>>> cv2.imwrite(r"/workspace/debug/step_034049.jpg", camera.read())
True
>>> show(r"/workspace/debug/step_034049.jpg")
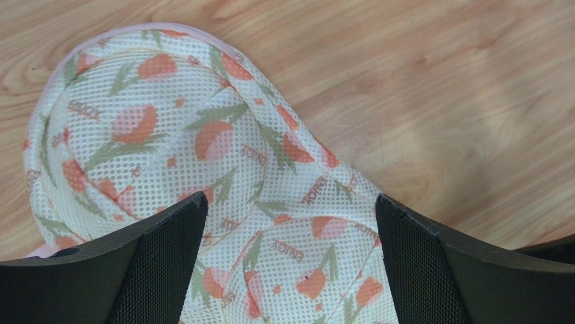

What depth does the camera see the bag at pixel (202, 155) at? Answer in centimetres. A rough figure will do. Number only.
18
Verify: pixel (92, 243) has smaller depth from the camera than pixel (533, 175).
yes
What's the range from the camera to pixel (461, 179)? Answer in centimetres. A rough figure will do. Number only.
25
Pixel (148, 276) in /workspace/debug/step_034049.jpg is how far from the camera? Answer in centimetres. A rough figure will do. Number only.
9
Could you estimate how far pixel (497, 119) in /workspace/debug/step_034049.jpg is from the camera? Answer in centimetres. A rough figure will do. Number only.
25
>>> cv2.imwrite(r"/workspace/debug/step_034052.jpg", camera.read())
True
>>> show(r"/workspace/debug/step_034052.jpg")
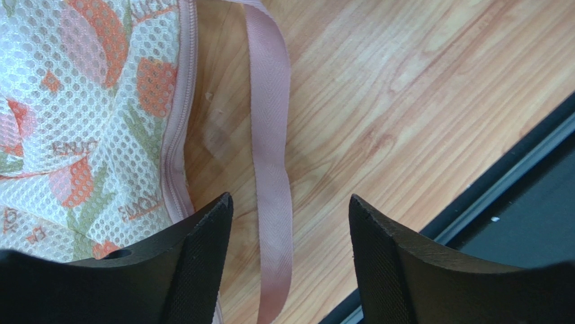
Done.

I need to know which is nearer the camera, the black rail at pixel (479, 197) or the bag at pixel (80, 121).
bag
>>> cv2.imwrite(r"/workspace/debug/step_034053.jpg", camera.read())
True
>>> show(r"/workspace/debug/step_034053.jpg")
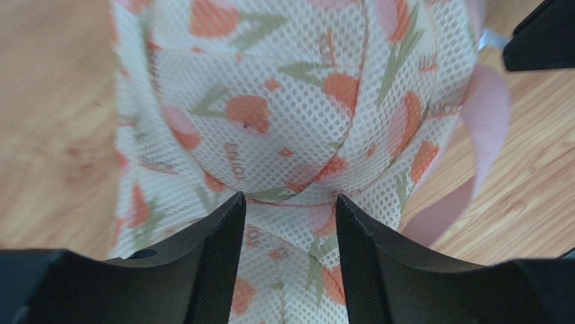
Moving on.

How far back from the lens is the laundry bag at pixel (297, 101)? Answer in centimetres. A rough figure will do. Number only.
12
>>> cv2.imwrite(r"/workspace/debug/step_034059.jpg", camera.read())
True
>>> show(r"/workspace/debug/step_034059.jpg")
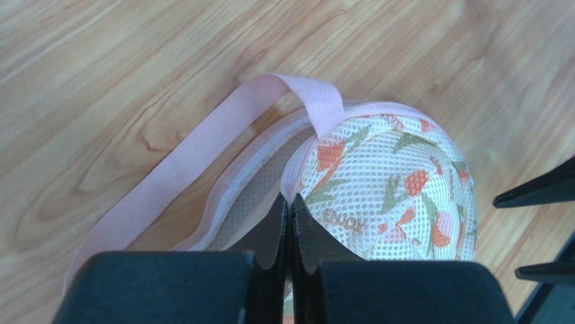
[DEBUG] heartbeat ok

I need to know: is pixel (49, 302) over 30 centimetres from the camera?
no
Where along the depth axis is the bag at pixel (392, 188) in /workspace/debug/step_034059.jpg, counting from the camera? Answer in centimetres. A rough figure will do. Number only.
16
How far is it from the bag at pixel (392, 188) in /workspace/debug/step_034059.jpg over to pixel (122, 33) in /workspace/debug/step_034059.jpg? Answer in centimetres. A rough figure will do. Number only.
17
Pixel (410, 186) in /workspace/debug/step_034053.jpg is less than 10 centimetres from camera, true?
no
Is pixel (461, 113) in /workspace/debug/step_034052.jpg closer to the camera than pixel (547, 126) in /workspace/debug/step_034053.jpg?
yes
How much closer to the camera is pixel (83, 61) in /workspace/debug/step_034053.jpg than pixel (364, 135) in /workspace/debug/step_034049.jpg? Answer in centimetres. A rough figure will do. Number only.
7
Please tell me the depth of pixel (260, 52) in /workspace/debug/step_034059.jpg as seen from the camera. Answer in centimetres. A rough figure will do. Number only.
18
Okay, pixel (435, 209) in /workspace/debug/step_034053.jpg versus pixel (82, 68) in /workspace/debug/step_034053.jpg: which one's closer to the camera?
pixel (82, 68) in /workspace/debug/step_034053.jpg
